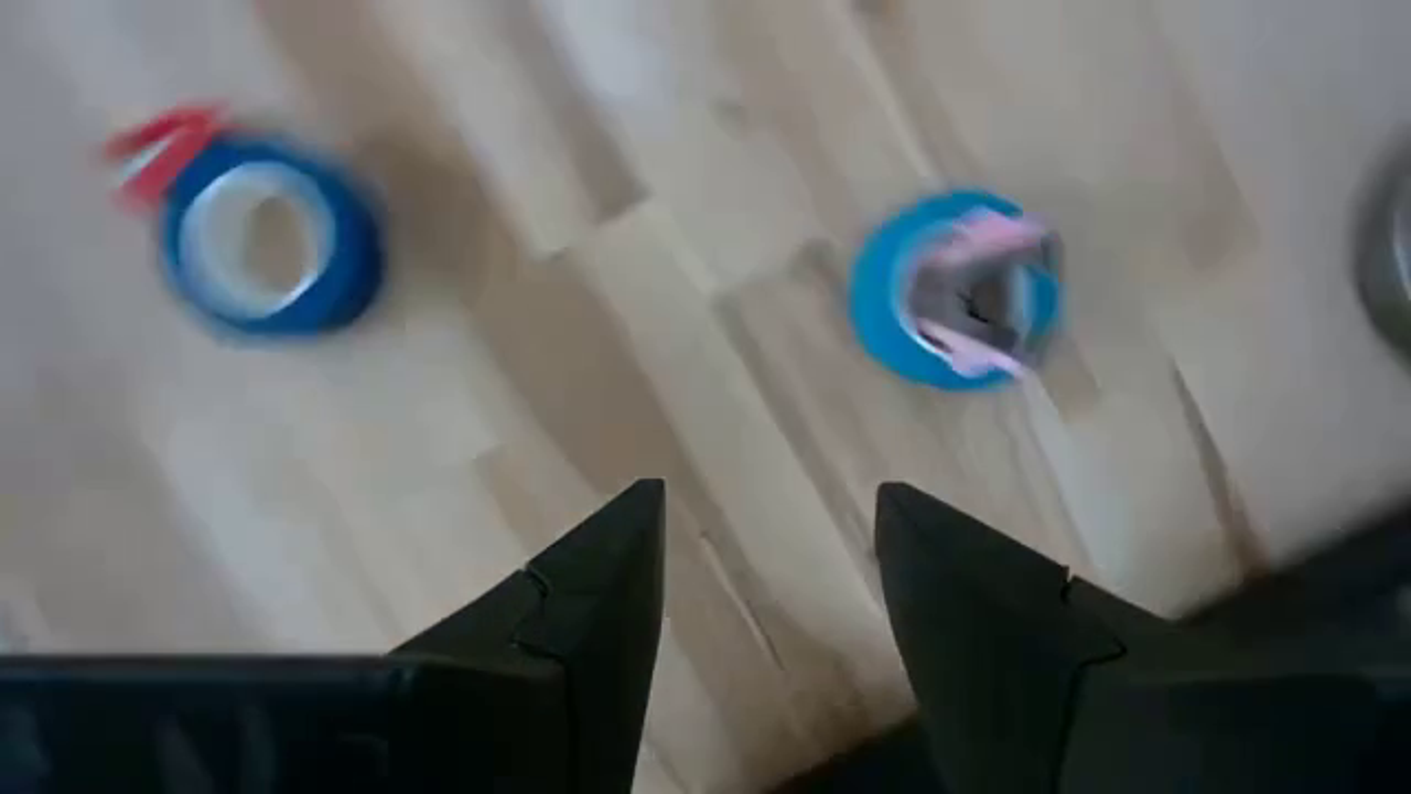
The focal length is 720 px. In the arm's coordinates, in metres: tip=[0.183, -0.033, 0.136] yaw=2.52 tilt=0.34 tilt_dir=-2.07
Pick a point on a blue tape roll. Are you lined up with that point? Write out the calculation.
Blue tape roll: at (270, 234)
Where the gripper would land: (760, 452)
Offset right in the image ≈ -0.164 m
Offset up in the image ≈ 0.077 m
Image right, in the arm's axes = (cos(yaw), sin(yaw)) = (cos(2.52), sin(2.52)) = (-0.813, 0.582)
Image up, in the arm's axes = (-sin(yaw), cos(yaw)) = (-0.582, -0.813)
Move = offset right · image right + offset up · image up = -0.164 · (-0.813, 0.582) + 0.077 · (-0.582, -0.813) = (0.089, -0.158) m
Goal = tip + move = (0.183, -0.033) + (0.089, -0.158) = (0.272, -0.191) m
Distance to move = √(0.089² + (-0.158)²) = 0.181 m
Lined up (within 0.02 m)? 0.181 ≥ 0.02, so no
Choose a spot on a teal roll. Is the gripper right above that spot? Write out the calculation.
Teal roll: at (955, 287)
Where the gripper would land: (760, 452)
Offset right in the image ≈ 0.062 m
Offset up in the image ≈ 0.054 m
Image right, in the arm's axes = (cos(yaw), sin(yaw)) = (cos(2.52), sin(2.52)) = (-0.813, 0.582)
Image up, in the arm's axes = (-sin(yaw), cos(yaw)) = (-0.582, -0.813)
Move = offset right · image right + offset up · image up = 0.062 · (-0.813, 0.582) + 0.054 · (-0.582, -0.813) = (-0.082, -0.008) m
Goal = tip + move = (0.183, -0.033) + (-0.082, -0.008) = (0.101, -0.041) m
Distance to move = √((-0.082)² + (-0.008)²) = 0.082 m
Lined up (within 0.02 m)? 0.082 ≥ 0.02, so no
